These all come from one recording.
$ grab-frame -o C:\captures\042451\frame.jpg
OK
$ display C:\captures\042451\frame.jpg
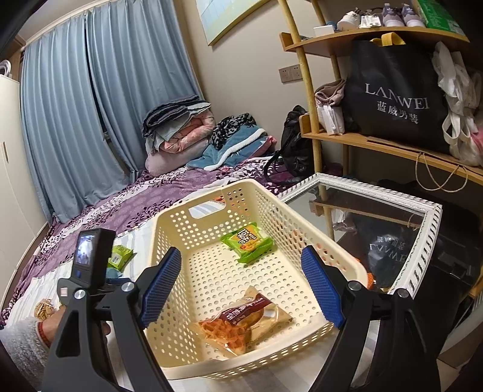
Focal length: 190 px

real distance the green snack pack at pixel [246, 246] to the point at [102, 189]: 161.9 cm
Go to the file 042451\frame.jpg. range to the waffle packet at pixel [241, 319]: 17.9 cm
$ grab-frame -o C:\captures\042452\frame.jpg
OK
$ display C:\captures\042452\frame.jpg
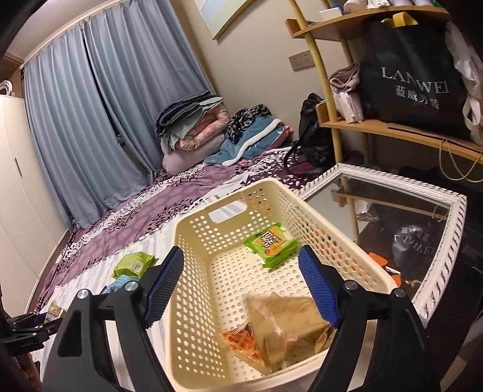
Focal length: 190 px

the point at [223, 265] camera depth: 32.8 cm
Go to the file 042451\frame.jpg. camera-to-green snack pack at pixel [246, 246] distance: 30.1 cm
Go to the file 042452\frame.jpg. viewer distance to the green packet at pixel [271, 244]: 29.5 cm
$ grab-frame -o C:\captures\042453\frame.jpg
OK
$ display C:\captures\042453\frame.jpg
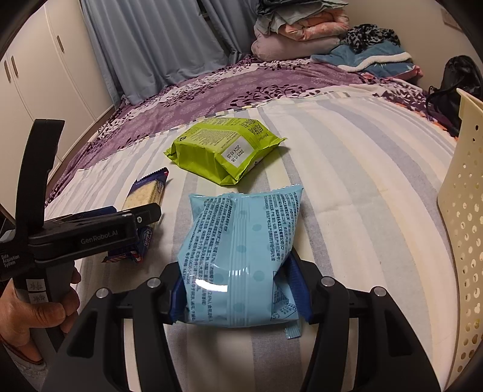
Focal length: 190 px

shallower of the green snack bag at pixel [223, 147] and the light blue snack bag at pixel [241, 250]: The light blue snack bag
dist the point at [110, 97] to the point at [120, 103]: 12.1 cm
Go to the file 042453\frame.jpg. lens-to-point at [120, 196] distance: 24.3 cm
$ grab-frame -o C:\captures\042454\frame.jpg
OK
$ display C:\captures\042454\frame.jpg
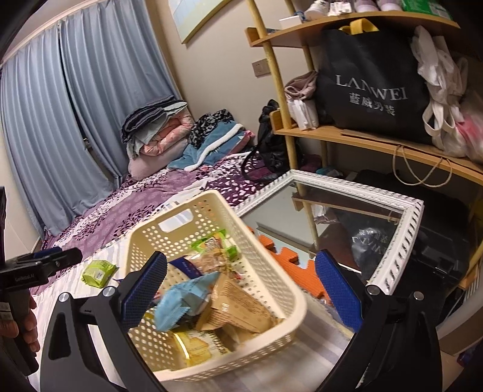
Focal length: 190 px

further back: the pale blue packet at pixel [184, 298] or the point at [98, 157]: The point at [98, 157]
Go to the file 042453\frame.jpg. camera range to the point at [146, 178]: 21.0 cm
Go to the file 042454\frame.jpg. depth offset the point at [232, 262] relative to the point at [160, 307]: 14.5 cm
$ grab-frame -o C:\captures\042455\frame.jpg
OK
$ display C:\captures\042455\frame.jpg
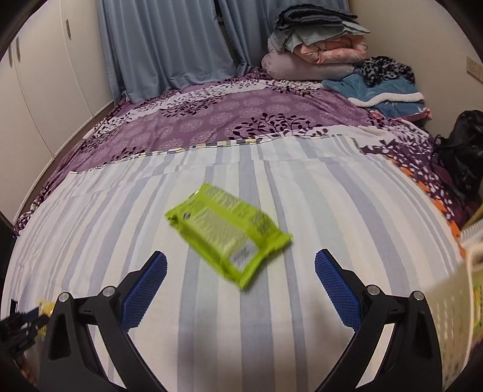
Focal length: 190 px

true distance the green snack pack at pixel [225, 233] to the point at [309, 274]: 9.9 cm
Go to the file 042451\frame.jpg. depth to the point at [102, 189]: 131.6 cm
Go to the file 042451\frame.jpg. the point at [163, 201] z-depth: 93.1 cm
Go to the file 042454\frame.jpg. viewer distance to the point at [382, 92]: 24.1 cm
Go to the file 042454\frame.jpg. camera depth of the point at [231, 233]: 33.4 cm
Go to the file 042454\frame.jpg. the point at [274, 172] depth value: 77.7 cm
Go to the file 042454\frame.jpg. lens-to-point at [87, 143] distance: 112.2 cm
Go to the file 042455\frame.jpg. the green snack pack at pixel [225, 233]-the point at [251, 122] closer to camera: The green snack pack at pixel [225, 233]
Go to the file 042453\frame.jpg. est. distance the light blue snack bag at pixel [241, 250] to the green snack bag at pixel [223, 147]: 10.8 cm
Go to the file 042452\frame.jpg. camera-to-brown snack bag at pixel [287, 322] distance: 14.6 cm
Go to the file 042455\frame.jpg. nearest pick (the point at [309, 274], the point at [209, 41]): The point at [309, 274]
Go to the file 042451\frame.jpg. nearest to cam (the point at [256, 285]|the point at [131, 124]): The point at [256, 285]
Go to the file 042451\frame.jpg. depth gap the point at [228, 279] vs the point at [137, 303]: 21.6 cm
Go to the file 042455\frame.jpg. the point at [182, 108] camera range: 78.3 cm
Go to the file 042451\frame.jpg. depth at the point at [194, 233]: 35.0 cm
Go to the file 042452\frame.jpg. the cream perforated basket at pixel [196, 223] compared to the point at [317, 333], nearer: The point at [317, 333]
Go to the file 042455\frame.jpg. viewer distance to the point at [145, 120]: 79.3 cm
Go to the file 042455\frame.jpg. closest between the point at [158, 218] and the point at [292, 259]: The point at [292, 259]
